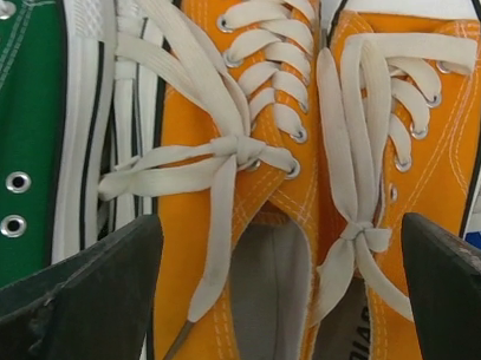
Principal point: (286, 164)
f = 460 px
Please report the offset of the orange shoe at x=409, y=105 from the fingertips as a signed x, y, z triple in mm along the camera axes x forward, y right, z down.
(50, 56, -45)
Along the camera's axes (x forward, y right, z down), how many mm is the green sneaker from the gripper's fingertips in x, in y, and in z? Make each value positive if it lies on that axis's positive side of the fingertips.
(32, -106, -25)
